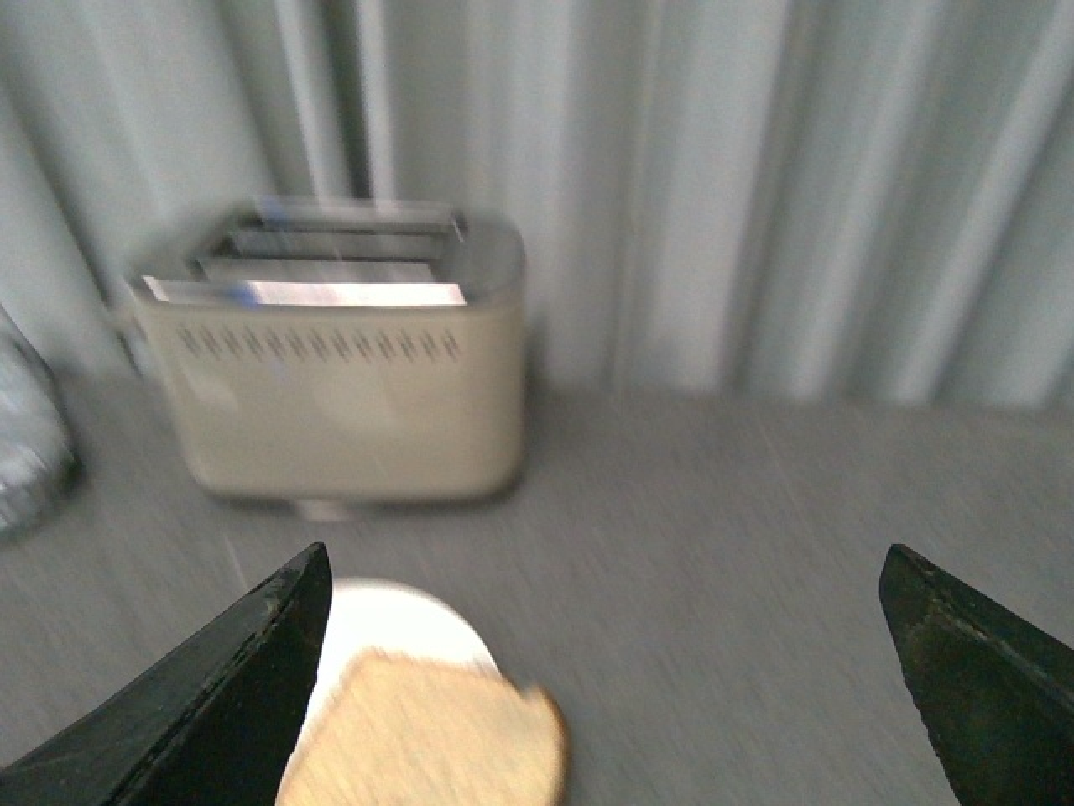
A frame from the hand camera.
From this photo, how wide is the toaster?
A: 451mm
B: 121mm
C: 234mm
C
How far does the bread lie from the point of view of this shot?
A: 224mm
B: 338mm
B
